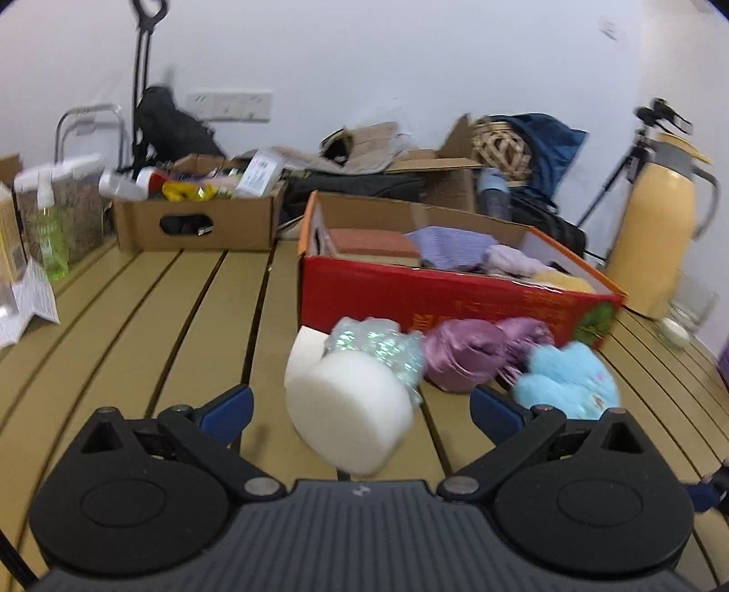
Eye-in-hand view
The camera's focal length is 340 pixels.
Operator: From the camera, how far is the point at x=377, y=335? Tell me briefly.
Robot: It's 194 mm away.
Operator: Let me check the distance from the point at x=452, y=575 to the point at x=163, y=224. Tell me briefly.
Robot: That's roughly 438 mm.
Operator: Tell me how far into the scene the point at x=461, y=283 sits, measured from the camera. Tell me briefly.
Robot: About 245 mm.
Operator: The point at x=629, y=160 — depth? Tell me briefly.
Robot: Estimated at 767 mm.
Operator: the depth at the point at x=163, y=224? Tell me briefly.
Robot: I'd estimate 361 mm.
